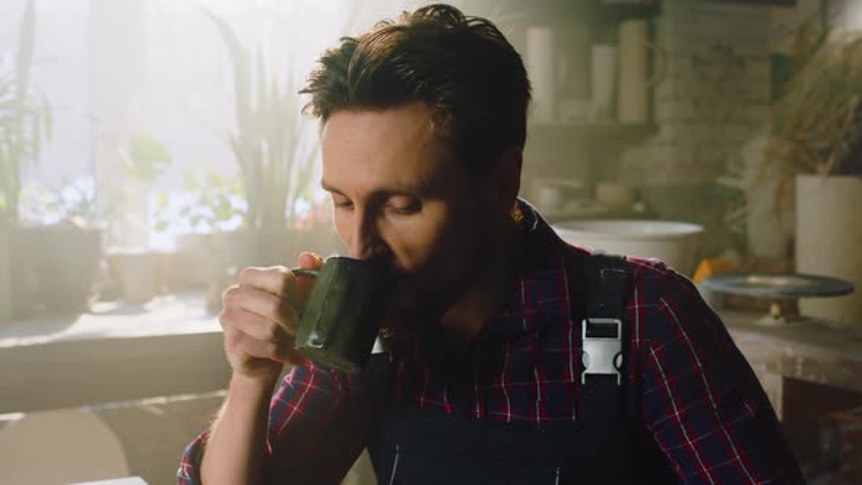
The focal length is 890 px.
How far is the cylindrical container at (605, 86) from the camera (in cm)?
385.0
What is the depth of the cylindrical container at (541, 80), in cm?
360.2
